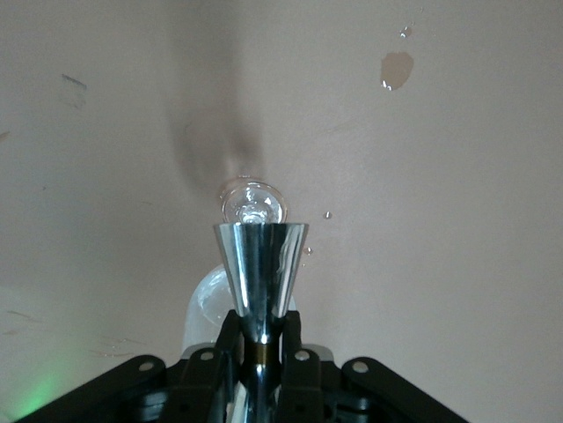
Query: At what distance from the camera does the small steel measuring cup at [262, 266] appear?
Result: 12.6 centimetres.
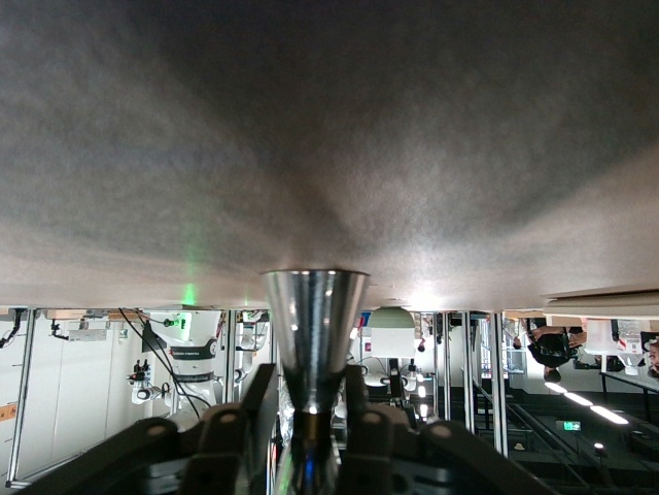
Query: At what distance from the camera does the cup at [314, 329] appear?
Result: 13.9 centimetres.
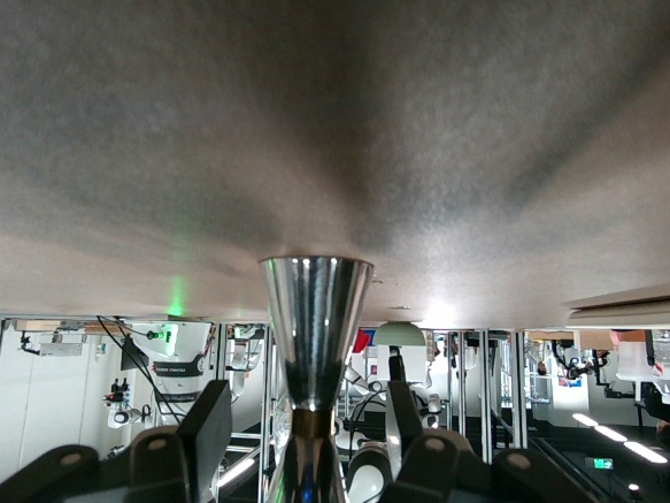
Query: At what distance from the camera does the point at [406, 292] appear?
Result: 26.1 centimetres.
